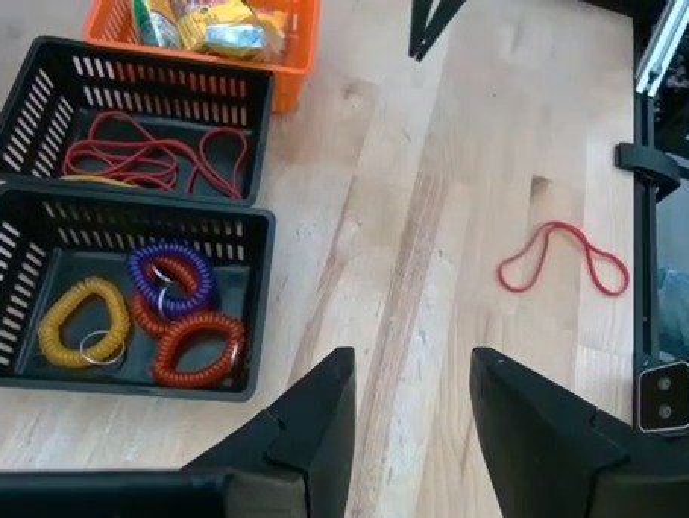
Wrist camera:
- Imagine arms parked at each side of the frame. Which arm, left or right, would need to stretch less to reach the black basket near column 56, row 236?
- Left
- Which vertical edge of the frame is the closest one to the yellow elastic near column 67, row 357, left or right?
- Left
- If the picture stays fixed, which way must the frame move to put the orange basket near column 108, row 32 in the centre, left or right?
- Left
